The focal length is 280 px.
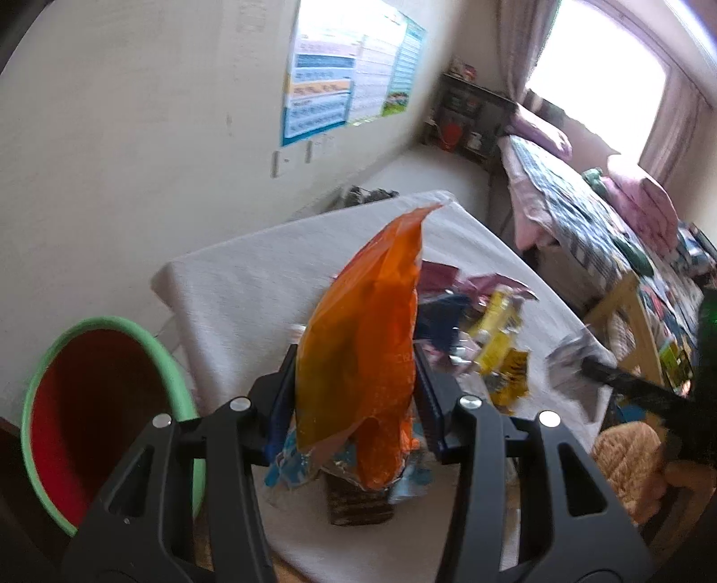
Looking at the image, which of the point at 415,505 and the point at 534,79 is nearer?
the point at 415,505

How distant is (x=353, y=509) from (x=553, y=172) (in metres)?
1.507

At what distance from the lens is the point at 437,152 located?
215.5cm

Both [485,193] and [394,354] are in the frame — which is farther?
[485,193]

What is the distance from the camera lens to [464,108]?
6.759 feet

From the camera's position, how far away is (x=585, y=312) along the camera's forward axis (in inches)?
22.99

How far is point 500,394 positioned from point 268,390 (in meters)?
0.243

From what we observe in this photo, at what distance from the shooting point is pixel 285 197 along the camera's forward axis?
0.870 m

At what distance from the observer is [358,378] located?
0.085 m

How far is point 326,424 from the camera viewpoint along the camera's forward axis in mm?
84

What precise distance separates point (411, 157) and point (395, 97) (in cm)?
70.6

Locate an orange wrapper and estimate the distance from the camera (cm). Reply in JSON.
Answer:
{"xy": [363, 341], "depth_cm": 8.5}

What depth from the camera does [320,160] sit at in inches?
37.23

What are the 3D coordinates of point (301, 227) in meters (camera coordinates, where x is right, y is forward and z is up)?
(-0.081, 0.388, 0.080)

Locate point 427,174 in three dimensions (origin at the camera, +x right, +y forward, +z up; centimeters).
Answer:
(48.1, 175.5, 74.7)

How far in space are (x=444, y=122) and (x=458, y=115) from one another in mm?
168

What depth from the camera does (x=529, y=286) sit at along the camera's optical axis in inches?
16.27

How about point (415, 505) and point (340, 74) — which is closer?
point (415, 505)
